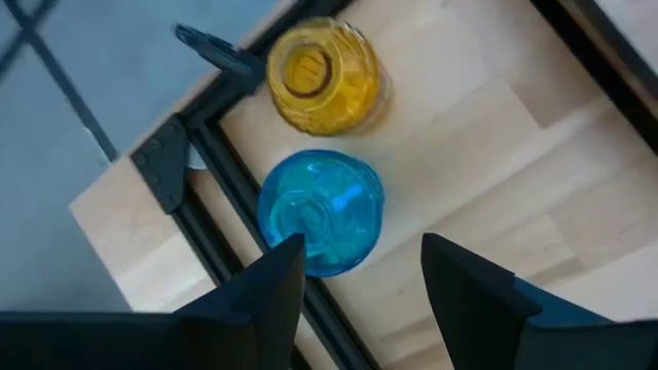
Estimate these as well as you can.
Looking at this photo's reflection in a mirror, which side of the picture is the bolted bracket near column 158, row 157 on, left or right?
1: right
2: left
1

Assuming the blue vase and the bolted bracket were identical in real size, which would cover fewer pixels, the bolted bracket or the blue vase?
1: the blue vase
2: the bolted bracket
2

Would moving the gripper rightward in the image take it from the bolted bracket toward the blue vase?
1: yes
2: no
1

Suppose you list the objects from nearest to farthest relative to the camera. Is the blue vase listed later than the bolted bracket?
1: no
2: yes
1

